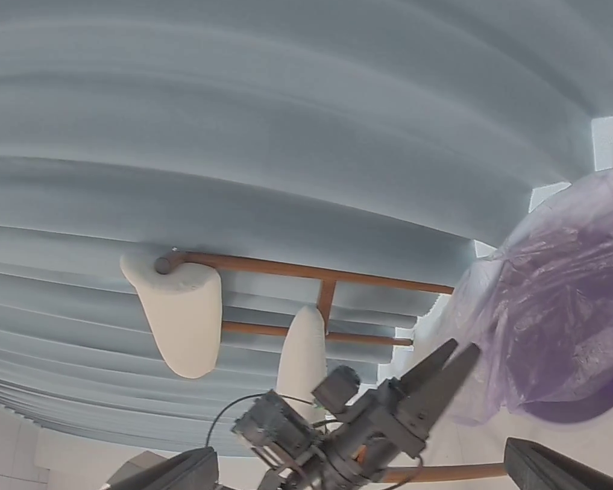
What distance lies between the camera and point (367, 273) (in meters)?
0.638

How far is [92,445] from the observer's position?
94.00 inches

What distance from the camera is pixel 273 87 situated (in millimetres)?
454

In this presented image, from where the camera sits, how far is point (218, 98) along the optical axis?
45.9 cm

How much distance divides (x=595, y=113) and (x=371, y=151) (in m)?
0.410

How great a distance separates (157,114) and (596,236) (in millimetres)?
565

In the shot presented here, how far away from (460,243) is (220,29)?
24.71 inches

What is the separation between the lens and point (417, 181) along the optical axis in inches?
20.43

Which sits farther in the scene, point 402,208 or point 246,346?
point 246,346

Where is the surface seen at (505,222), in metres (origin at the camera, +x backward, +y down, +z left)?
(-0.550, -0.058, -0.395)

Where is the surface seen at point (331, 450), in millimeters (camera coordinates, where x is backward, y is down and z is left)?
(-244, 185, -17)

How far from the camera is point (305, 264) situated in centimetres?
61.9

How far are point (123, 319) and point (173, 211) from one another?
436 millimetres

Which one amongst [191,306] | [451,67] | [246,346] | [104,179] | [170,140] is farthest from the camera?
[246,346]

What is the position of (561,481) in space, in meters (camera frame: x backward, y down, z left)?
(-0.044, 0.054, -0.058)

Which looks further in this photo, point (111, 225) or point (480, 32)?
point (111, 225)

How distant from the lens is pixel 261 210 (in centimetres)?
60.7

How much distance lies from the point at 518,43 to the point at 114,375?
1.479 metres

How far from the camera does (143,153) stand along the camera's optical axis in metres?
0.455

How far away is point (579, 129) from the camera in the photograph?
39.3 centimetres

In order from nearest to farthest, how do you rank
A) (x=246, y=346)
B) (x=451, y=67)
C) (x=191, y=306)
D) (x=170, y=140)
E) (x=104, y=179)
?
(x=451, y=67)
(x=170, y=140)
(x=104, y=179)
(x=191, y=306)
(x=246, y=346)

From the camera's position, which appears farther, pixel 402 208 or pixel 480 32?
pixel 402 208

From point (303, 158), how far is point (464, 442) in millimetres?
735
